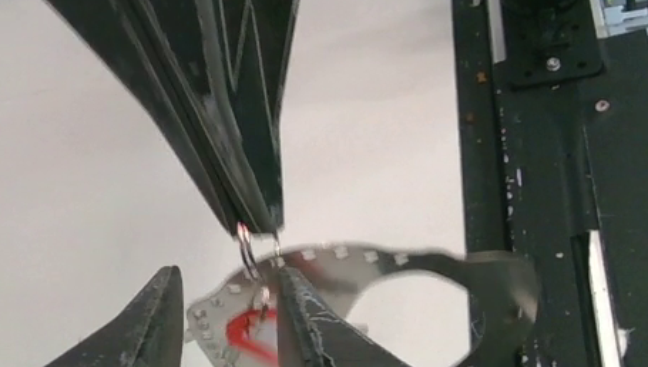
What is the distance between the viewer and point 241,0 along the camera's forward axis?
0.465 feet

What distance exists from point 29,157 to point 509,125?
549 mm

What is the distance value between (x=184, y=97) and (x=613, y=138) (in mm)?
450

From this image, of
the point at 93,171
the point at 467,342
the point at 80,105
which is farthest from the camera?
the point at 80,105

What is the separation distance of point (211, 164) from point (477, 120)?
1.478ft

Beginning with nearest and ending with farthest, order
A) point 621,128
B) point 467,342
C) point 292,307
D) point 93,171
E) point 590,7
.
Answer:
1. point 292,307
2. point 467,342
3. point 621,128
4. point 590,7
5. point 93,171

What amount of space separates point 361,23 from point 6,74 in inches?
20.19

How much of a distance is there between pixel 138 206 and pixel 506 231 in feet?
1.176

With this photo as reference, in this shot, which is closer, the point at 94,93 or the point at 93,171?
the point at 93,171

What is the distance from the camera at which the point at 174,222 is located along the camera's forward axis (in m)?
0.602

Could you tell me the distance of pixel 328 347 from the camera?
0.310 feet

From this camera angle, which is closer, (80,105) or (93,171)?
(93,171)

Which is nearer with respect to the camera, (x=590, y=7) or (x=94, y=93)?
(x=590, y=7)

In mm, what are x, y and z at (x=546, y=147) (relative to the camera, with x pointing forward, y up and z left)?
(519, 28, -174)

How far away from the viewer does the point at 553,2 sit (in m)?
0.557

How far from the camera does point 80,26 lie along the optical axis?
11.9cm

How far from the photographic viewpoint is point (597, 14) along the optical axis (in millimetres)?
559

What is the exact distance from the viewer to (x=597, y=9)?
22.10 inches

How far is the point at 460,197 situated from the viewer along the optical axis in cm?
52.8

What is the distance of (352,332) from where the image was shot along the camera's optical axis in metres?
0.104

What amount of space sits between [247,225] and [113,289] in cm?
48.8

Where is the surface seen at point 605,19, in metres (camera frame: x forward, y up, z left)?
(0.554, 0.137, -0.232)

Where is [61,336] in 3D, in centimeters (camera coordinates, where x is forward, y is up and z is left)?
(57.8, -15.4, 26.2)
